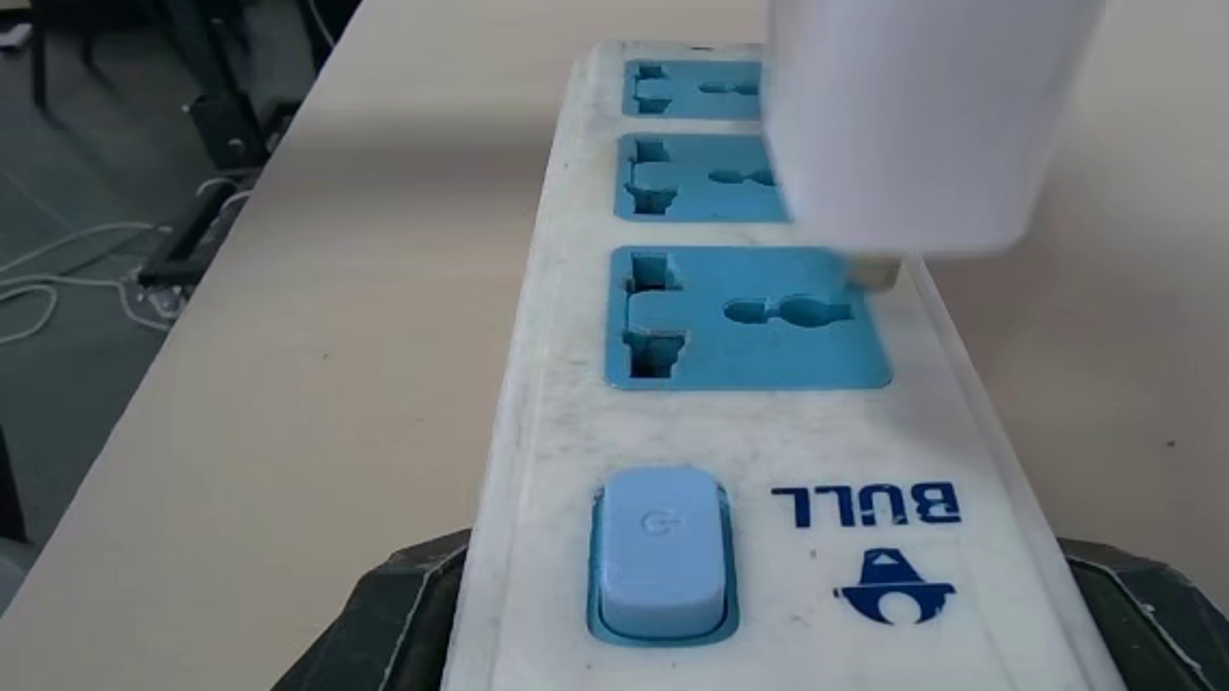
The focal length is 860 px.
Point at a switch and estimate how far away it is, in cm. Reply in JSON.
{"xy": [659, 545], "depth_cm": 7.0}
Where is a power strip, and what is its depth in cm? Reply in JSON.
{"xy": [774, 642], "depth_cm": 6.7}
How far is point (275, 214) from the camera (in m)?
0.219
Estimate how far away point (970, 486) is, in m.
0.079
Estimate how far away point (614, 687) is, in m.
0.064
